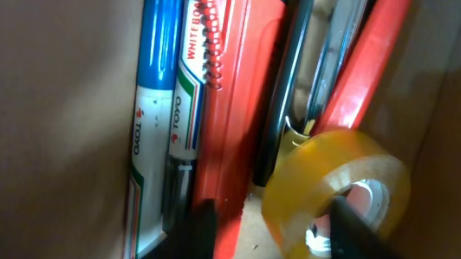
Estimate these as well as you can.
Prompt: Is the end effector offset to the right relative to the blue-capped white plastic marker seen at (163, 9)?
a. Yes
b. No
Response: a.

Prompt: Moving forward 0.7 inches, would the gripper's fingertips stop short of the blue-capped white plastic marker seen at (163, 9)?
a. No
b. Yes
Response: b.

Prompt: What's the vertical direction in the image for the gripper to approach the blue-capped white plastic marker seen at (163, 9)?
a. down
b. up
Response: b.

